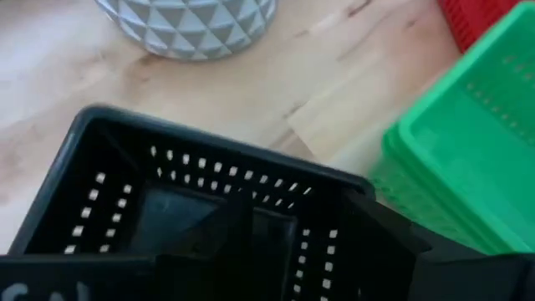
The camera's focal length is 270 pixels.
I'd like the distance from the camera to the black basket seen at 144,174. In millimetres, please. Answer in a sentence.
From where the picture was taken, the black basket seen at 144,174 is about 139 millimeters away.
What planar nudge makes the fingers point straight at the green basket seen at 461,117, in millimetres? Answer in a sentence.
The end effector points straight at the green basket seen at 461,117 after shifting 122 millimeters to the right and 16 millimeters up.
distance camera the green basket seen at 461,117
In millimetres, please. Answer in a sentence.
The image puts the green basket seen at 461,117 at a depth of 185 millimeters.
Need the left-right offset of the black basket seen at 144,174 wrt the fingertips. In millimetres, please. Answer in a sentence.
The left/right gap between the gripper fingers and the black basket seen at 144,174 measures 75 millimeters to the left.
